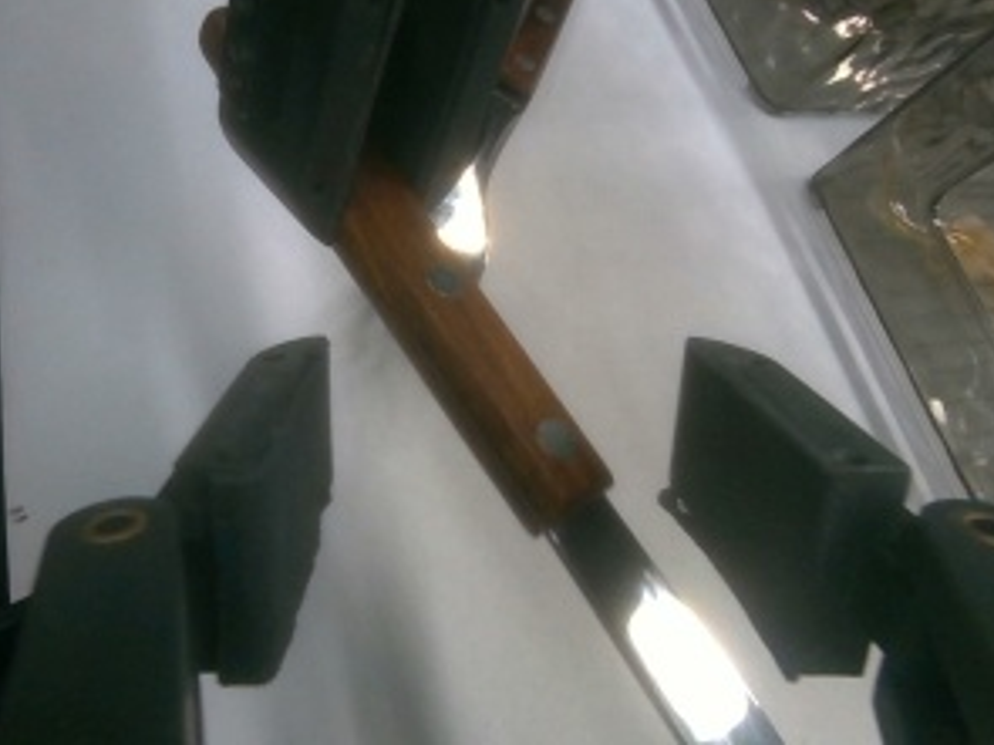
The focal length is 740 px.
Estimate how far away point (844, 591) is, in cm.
6.9
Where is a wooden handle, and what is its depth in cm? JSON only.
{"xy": [503, 409], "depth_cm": 9.8}
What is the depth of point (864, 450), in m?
0.069
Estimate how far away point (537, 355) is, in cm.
18.7
